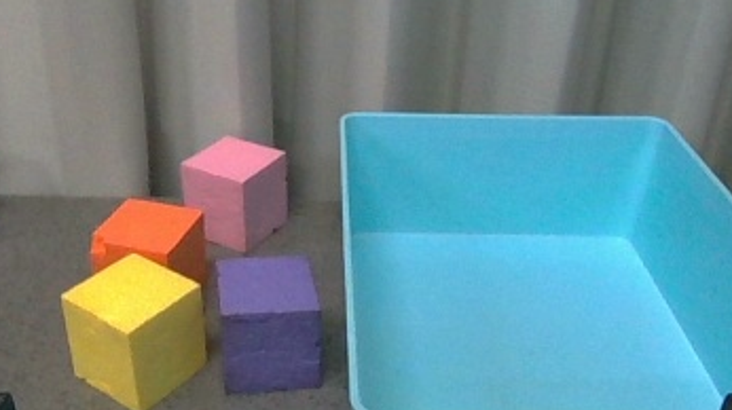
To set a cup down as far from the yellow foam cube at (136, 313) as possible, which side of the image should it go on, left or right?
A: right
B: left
A
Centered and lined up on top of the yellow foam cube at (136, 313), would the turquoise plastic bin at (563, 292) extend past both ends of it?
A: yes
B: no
A
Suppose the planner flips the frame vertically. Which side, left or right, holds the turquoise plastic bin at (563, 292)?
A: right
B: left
A
